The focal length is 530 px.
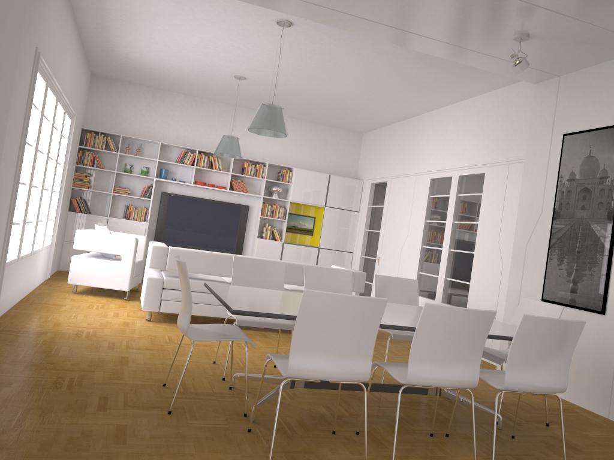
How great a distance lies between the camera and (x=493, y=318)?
305cm

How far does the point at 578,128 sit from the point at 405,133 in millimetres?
4105

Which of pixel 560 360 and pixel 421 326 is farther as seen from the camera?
pixel 560 360

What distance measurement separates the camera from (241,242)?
10234 mm

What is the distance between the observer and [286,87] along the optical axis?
8511mm

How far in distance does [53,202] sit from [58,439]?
18.7ft

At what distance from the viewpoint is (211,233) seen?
33.0ft

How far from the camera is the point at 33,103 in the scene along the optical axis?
5.30 m

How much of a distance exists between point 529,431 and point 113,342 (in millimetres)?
3495

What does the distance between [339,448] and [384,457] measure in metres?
0.26

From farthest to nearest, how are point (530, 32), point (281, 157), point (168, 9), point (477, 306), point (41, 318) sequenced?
point (281, 157) > point (477, 306) > point (168, 9) > point (41, 318) > point (530, 32)

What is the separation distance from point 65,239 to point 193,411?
22.0ft

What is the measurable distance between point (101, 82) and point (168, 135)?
4.78ft

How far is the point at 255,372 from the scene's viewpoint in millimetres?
4458

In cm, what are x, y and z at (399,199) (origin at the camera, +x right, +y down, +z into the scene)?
(161, -33, 922)

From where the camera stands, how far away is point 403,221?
8.99m

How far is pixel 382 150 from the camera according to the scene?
1016cm

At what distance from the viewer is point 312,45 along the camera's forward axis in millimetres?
6460

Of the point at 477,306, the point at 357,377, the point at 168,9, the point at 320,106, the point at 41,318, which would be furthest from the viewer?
the point at 320,106

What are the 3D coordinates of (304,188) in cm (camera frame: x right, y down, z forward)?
(-5, -60, 1038)

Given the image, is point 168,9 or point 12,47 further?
point 168,9

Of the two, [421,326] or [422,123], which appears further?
[422,123]

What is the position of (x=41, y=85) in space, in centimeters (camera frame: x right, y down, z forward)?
(-276, -139, 554)
